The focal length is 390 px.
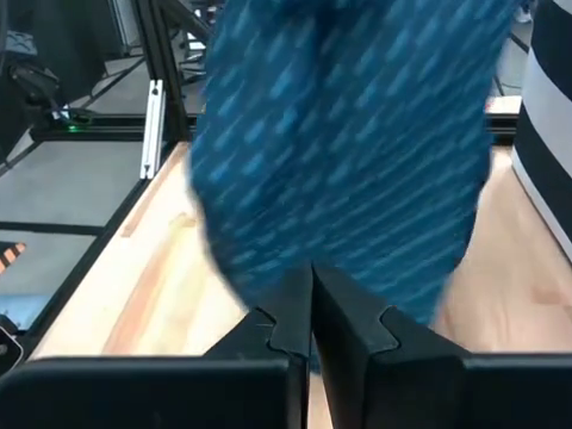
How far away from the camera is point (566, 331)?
0.341m

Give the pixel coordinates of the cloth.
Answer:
(348, 142)

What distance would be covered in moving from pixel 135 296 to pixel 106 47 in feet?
12.447

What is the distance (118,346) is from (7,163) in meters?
2.581

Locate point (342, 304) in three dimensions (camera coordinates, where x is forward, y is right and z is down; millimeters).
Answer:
(75, 11, 17)

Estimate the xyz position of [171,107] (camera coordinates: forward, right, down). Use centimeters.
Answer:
(61.9, -18.4, -17.1)

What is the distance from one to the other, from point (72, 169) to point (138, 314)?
222.1 centimetres

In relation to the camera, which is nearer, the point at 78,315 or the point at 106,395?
the point at 106,395

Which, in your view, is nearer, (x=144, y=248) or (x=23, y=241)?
(x=144, y=248)

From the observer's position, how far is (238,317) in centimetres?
37.1

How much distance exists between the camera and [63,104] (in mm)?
671

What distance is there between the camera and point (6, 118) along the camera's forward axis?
7.800ft

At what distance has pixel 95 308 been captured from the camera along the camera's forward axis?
0.388 meters

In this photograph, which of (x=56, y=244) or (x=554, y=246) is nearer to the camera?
(x=554, y=246)

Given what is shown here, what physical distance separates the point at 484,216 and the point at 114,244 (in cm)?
44.2

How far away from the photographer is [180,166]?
0.593m

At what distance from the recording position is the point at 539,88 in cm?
41.8

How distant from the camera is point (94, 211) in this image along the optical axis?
1.939 meters
